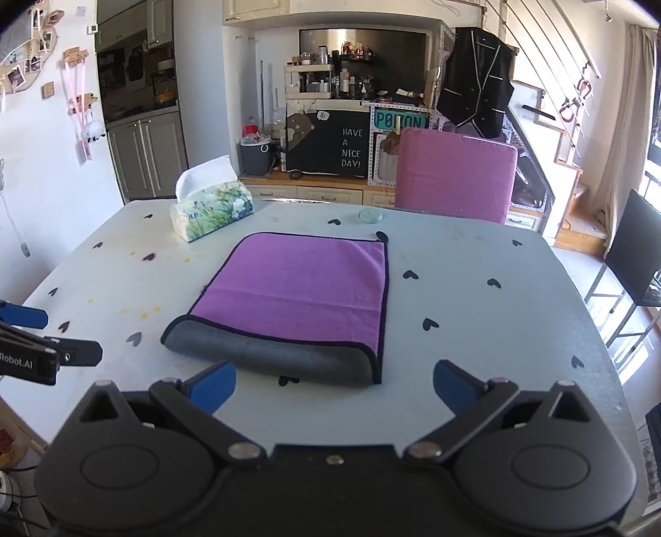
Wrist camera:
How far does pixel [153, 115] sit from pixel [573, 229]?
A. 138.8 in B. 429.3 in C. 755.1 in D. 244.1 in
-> A
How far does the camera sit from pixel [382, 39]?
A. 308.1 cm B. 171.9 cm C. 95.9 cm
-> B
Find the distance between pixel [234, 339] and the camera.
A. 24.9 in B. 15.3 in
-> B
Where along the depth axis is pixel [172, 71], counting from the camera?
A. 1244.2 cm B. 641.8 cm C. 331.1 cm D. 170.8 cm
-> D
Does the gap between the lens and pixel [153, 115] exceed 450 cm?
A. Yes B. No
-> B
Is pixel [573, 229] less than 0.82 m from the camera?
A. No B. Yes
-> A
